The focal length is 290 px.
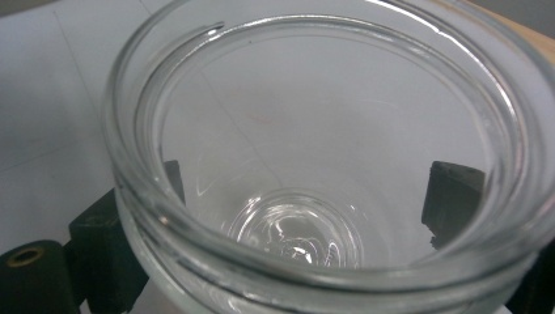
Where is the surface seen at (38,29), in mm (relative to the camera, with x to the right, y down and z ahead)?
(-259, -138, 307)

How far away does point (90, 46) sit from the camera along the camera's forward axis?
29.5 centimetres

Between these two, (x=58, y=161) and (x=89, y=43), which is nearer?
(x=58, y=161)

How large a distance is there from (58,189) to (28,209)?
0.066 ft

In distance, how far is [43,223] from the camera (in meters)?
0.18

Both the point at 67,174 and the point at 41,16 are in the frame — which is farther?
the point at 41,16

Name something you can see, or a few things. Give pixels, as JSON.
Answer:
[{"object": "clear glass jar", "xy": [321, 162]}]

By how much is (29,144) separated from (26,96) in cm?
6.1

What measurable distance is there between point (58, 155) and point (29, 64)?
0.13 meters

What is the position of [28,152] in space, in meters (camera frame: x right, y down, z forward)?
(-0.189, -0.003, 0.214)

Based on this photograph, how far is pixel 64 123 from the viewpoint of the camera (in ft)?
0.76

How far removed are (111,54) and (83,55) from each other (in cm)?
2.8

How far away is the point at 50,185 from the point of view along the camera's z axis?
0.20 meters

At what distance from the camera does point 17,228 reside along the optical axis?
17.9 cm

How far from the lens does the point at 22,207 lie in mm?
188

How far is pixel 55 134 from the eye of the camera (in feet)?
0.74

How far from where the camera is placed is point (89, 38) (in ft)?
1.00
